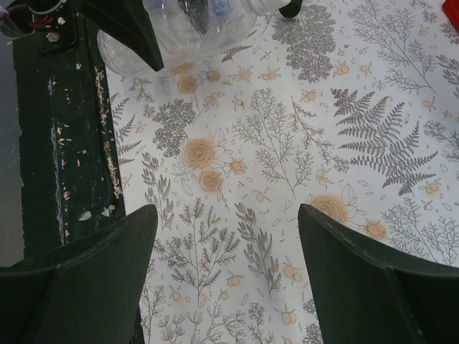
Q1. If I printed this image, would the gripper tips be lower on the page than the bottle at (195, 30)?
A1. Yes.

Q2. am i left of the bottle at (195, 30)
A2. No.

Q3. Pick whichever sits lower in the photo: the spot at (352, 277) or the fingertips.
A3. In the photo, the spot at (352, 277) appears lower than the fingertips.

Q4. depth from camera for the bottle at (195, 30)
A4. 21.7 cm or so.

